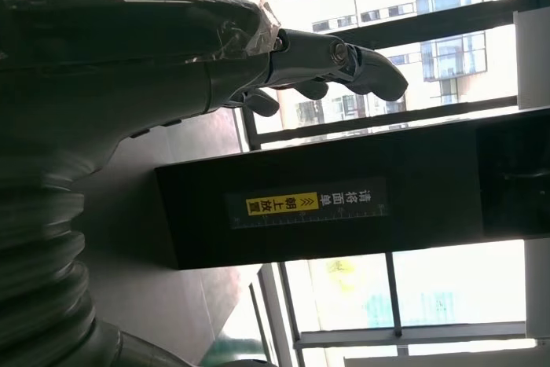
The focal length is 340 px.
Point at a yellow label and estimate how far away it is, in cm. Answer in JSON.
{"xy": [316, 206], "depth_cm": 37.9}
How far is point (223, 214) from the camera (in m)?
0.396
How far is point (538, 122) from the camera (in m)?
0.326
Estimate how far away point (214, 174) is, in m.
0.391
